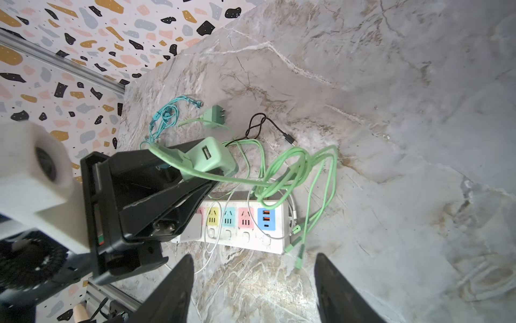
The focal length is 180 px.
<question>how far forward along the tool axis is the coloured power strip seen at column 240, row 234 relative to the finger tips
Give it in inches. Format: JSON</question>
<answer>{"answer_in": 6.9}</answer>
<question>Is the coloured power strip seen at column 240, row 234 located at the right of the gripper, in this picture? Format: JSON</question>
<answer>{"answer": false}</answer>
